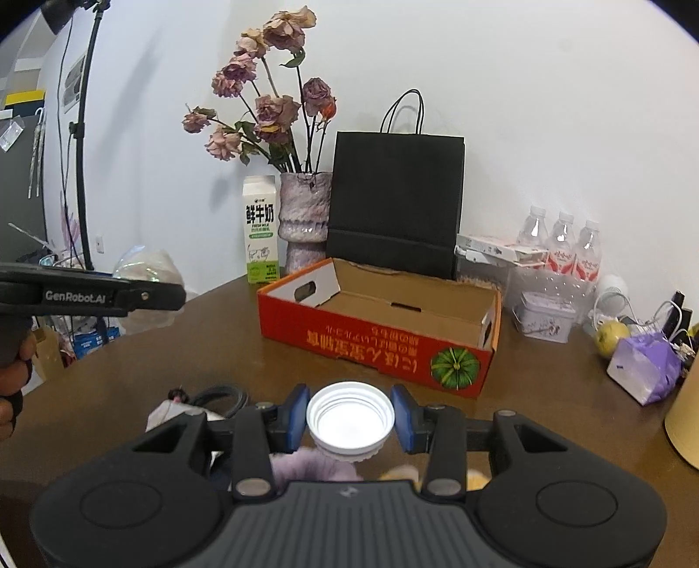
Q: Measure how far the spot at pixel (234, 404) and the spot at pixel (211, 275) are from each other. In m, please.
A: 0.758 meters
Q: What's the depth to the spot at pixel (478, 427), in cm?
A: 8.8 centimeters
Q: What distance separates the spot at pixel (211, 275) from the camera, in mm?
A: 981 millimeters
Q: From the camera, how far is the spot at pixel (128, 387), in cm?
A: 34.2 centimeters
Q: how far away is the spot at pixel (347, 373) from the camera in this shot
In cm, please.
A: 41.1 centimeters
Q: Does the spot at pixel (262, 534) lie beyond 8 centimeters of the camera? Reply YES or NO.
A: NO
